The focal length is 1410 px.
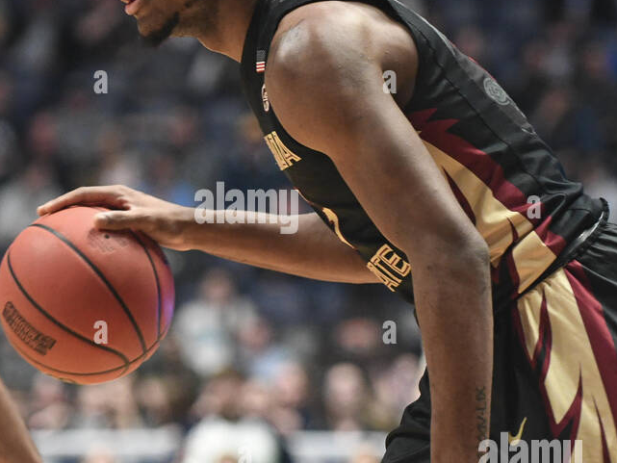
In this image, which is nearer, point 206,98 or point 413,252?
point 413,252

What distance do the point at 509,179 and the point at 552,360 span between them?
1.25ft

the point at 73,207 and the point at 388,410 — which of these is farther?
the point at 388,410

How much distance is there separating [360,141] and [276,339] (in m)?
6.58

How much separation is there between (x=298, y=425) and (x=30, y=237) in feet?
15.7

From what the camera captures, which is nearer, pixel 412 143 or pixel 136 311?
pixel 412 143

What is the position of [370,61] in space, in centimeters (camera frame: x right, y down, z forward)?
(12, -33, 270)

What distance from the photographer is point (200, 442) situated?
767cm

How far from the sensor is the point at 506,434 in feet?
9.22

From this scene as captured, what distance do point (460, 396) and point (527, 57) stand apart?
8419 mm

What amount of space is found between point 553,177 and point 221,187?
663 centimetres

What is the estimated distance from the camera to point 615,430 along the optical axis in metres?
2.82

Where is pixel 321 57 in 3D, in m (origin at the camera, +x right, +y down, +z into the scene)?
(0.03, -0.33, 2.68)

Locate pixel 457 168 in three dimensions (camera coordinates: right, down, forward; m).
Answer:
(0.31, -0.13, 2.91)

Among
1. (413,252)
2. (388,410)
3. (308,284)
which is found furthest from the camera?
(308,284)

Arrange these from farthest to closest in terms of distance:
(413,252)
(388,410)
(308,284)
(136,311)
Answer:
(308,284) > (388,410) > (136,311) > (413,252)

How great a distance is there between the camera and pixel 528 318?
2.86 metres

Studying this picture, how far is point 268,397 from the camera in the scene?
8023 mm

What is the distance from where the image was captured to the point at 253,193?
947 centimetres

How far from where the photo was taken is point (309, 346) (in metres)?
9.05

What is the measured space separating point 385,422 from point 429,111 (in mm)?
5174

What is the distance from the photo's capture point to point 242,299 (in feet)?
30.7

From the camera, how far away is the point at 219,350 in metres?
8.98
